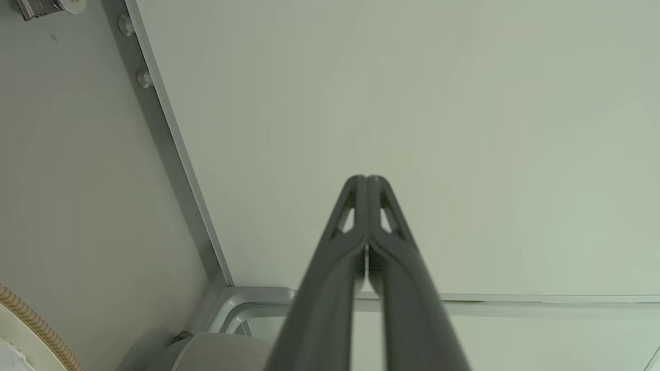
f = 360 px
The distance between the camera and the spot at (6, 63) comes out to 44.6 cm.
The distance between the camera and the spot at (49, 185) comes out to 51.2 cm.
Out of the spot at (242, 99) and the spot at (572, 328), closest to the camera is the spot at (242, 99).
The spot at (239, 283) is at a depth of 92.2 cm.
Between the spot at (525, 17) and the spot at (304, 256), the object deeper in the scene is the spot at (304, 256).
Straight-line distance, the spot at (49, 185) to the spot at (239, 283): 50.2 cm.
